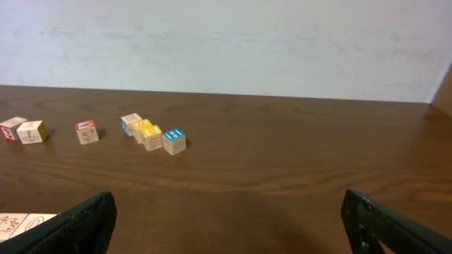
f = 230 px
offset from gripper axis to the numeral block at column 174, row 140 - left 8.2 centimetres and down 10.4 centimetres
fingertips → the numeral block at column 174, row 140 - 28.9 centimetres
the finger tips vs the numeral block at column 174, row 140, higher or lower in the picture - lower
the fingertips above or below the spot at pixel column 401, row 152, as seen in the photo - below
